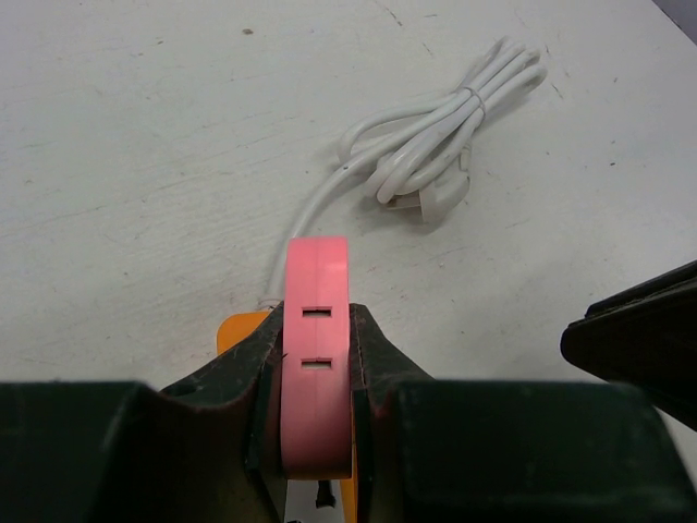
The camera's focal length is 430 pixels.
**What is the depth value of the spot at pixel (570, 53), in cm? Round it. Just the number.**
35

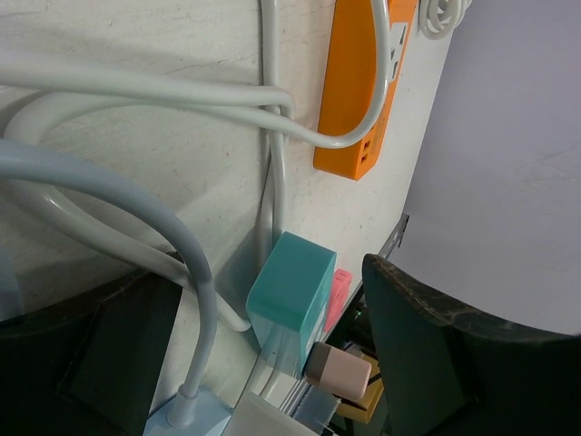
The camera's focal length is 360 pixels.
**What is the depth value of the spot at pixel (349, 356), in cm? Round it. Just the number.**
26

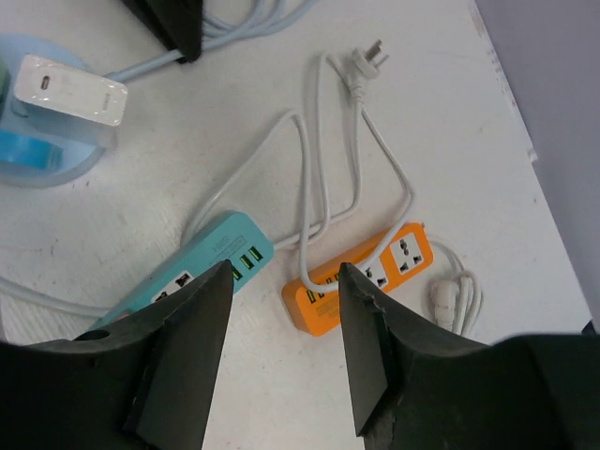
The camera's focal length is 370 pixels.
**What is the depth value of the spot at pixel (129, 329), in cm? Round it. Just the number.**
8

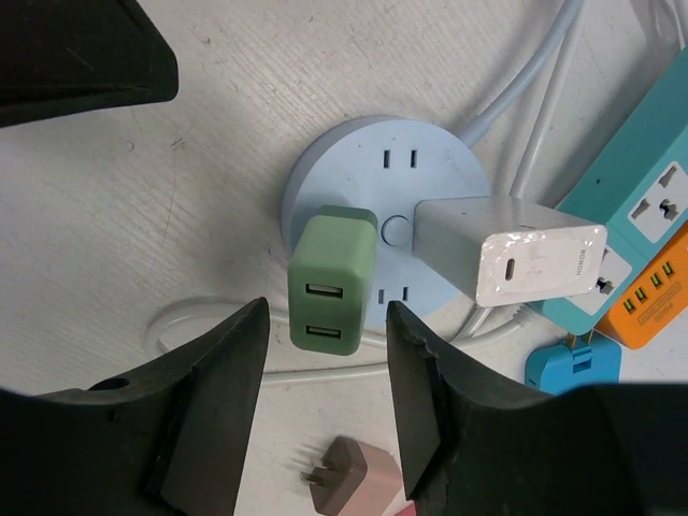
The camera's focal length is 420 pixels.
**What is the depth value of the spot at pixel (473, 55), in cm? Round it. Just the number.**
21

